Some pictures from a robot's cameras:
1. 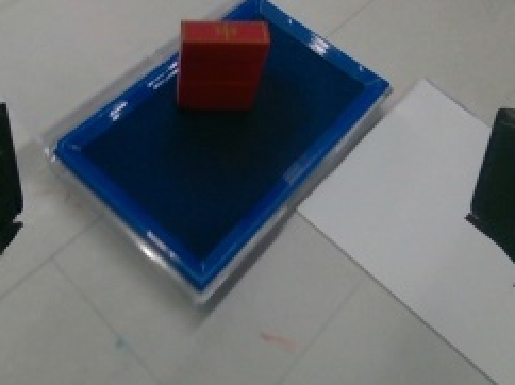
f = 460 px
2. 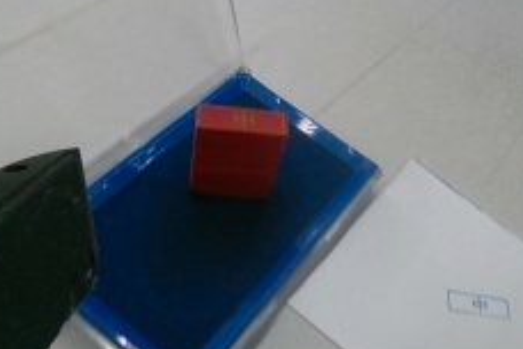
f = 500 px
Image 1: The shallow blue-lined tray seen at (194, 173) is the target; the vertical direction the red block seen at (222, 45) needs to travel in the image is down.
